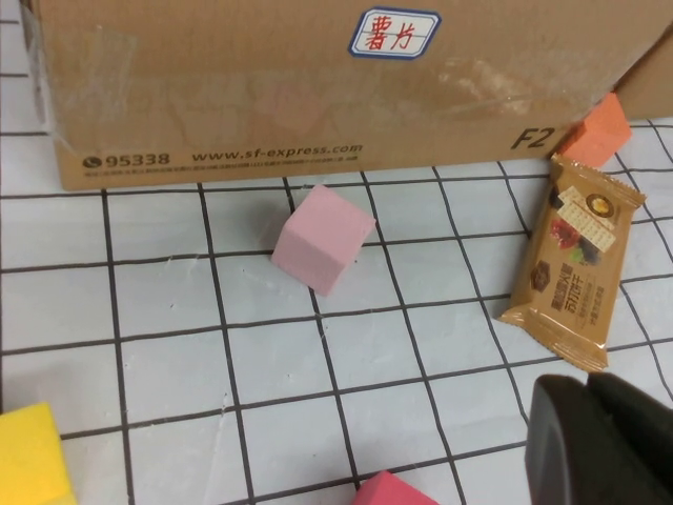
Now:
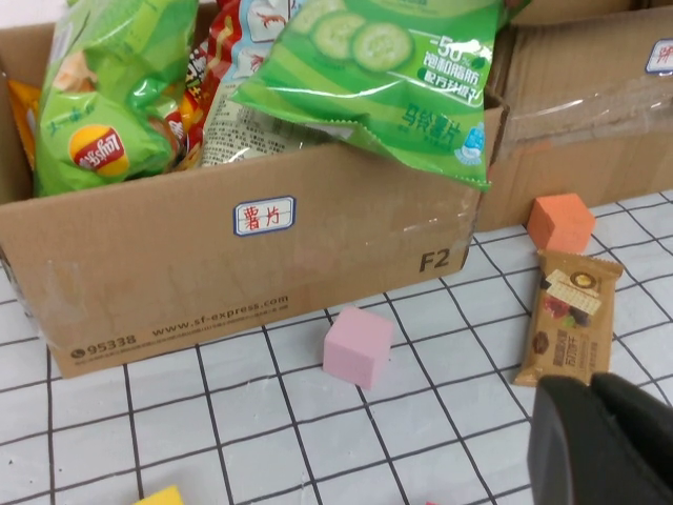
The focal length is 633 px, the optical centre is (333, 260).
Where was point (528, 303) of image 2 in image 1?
[528, 219]
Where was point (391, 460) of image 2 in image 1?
[339, 393]
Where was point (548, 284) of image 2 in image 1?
[560, 203]
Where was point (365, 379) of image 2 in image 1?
[322, 283]
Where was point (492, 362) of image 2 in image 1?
[476, 287]
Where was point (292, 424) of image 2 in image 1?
[221, 326]
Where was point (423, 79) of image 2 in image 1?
out of view
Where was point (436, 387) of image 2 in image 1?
[407, 308]
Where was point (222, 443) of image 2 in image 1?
[122, 337]
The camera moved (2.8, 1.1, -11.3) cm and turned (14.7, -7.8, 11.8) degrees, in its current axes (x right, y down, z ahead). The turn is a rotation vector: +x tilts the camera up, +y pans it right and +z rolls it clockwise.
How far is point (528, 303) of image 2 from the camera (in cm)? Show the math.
Same point in image 1: (528, 219)
Lens distortion: small
Corrected for the turn = (528, 219) rotated by (-14.7, 7.8, -11.8) degrees = (633, 333)
Shift in x = 633 - 528 = 105 px
Pixels from centre = 633 - 333 = 300 px
Depth = (focal length × move right - pixels from centre × move ahead) / shift = (633 × 2.8 - 300 × (-11.3)) / 105 = (1772.4 - (-3390)) / 105 = 5162.4 / 105 = 49.2 cm
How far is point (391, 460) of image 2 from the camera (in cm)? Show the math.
Same point in image 1: (339, 393)
Lens distortion: small
Corrected for the turn = (339, 393) rotated by (-14.7, 7.8, -11.8) degrees = (479, 565)
Shift in y = 565 - 460 = 105 px
Pixels from centre = 565 - 260 = 305 px
Depth = (focal length × move down - pixels from centre × move ahead) / shift = (633 × 1.1 - 305 × (-11.3)) / 105 = (696.3 - (-3446.5)) / 105 = 4142.8 / 105 = 39.5 cm
